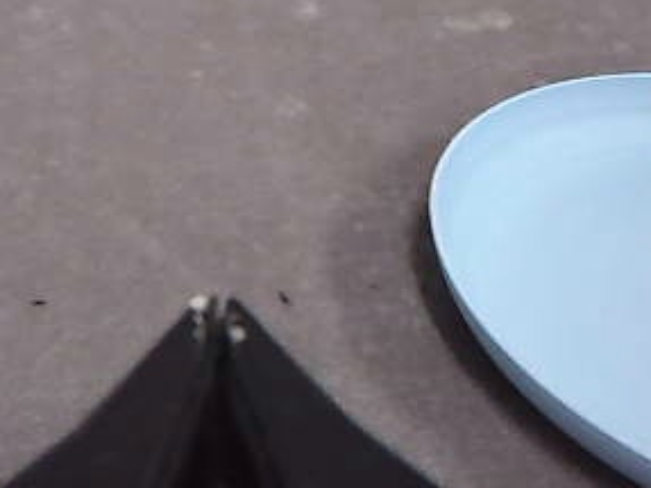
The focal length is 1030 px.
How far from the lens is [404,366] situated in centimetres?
29.8

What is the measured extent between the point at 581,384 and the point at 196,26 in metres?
0.24

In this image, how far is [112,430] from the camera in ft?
0.32

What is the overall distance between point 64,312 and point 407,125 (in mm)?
159

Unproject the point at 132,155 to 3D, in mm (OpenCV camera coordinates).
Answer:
(-69, -31, 364)

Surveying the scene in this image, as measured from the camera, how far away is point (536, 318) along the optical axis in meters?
0.31

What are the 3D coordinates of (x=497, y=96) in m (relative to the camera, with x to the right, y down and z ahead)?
(0.069, -0.060, 0.421)

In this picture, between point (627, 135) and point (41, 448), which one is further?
point (627, 135)

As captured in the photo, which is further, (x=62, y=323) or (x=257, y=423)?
(x=62, y=323)

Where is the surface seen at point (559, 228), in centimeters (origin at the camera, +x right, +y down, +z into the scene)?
(7.5, -0.6, 34.6)

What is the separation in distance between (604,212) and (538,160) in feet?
0.09

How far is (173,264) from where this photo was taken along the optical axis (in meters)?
0.32

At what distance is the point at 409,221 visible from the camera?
35.0 centimetres

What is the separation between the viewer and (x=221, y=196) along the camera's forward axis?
0.35 metres

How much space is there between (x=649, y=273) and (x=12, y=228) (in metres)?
0.20

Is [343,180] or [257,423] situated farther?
[343,180]

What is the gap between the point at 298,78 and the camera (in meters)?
0.42

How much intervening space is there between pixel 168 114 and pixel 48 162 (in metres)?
0.05

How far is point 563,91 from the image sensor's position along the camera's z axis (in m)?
0.37

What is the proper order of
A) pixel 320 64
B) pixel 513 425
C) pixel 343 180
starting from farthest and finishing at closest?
pixel 320 64, pixel 343 180, pixel 513 425

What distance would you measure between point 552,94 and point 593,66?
8.7cm

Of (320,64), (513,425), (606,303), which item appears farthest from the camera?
(320,64)

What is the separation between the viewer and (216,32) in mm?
441
